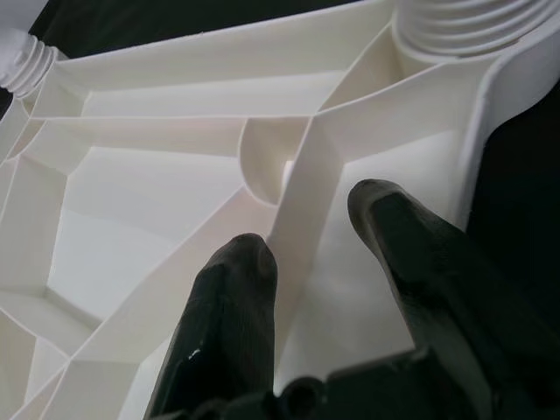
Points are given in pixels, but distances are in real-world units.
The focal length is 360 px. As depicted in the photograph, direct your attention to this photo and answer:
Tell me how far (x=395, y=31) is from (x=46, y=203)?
10.09 inches

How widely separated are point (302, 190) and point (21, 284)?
201 mm

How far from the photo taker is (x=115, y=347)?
15.9 cm

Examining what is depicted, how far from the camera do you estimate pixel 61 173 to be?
27.4 cm

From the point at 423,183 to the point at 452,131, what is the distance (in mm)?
21

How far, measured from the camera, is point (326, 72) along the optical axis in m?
0.18

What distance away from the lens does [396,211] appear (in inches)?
3.05

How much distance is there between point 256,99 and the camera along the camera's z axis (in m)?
0.20

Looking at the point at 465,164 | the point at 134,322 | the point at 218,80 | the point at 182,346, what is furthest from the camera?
the point at 218,80

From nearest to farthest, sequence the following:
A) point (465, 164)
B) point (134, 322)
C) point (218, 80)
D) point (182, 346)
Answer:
point (182, 346) → point (465, 164) → point (134, 322) → point (218, 80)

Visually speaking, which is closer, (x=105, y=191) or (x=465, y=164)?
(x=465, y=164)

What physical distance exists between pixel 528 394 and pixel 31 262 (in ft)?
0.90

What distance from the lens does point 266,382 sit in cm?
7.5

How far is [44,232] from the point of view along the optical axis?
251 millimetres

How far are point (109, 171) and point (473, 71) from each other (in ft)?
0.75

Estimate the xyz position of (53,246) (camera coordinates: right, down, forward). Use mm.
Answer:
(-163, 26, 253)

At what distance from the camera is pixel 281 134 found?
14.9 centimetres

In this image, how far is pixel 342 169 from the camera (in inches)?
5.99

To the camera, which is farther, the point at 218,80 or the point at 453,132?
the point at 218,80

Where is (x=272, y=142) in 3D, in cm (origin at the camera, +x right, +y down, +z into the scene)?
(-0.5, -2.8, 15.2)

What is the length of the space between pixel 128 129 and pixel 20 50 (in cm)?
13.7

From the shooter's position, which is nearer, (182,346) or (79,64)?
(182,346)

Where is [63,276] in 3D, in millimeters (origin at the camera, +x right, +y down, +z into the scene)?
(-144, 44, 233)
